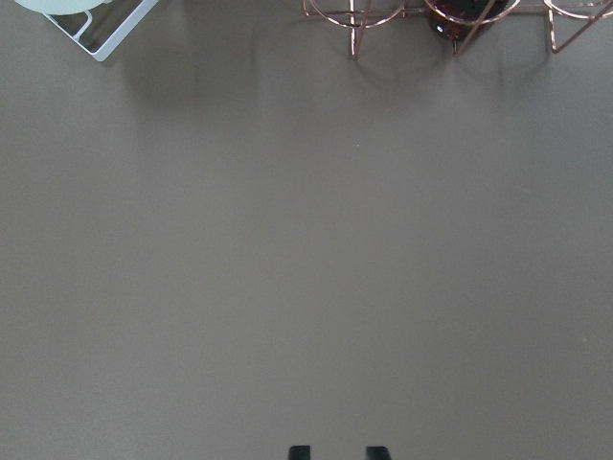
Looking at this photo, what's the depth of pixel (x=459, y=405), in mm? Looks like 374 mm.
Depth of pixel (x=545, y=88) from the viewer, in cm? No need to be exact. 39 cm or so.
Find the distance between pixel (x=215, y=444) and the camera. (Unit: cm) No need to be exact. 38 cm from the camera.
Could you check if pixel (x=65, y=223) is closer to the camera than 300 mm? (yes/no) no
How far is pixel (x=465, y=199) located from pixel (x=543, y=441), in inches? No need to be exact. They're about 8 in apart.
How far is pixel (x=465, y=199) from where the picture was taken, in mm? It's about 386 mm away.
